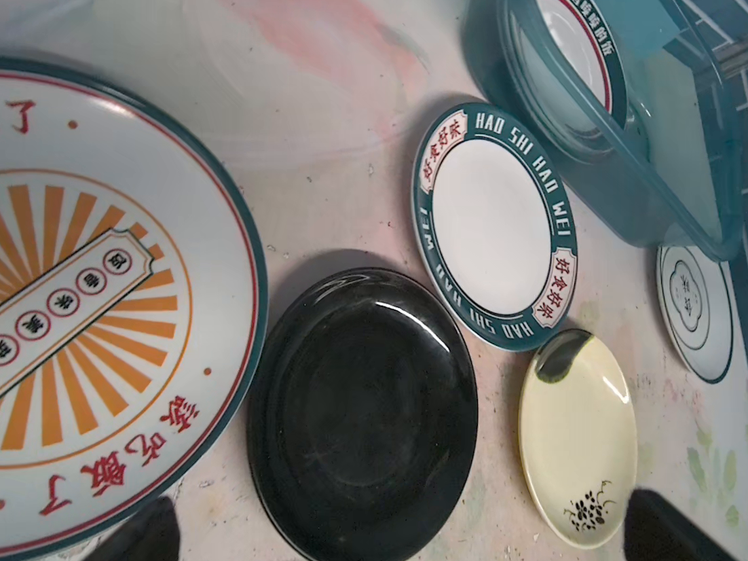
Suppose the arm on whichever side of the frame is closer handles the cream plate @ (577, 436). Is that the right-side arm? yes
From the middle of the image, which direction, left or right, should a sideways sweep go so that it meets the cream plate @ (577, 436) on its way to the border? right
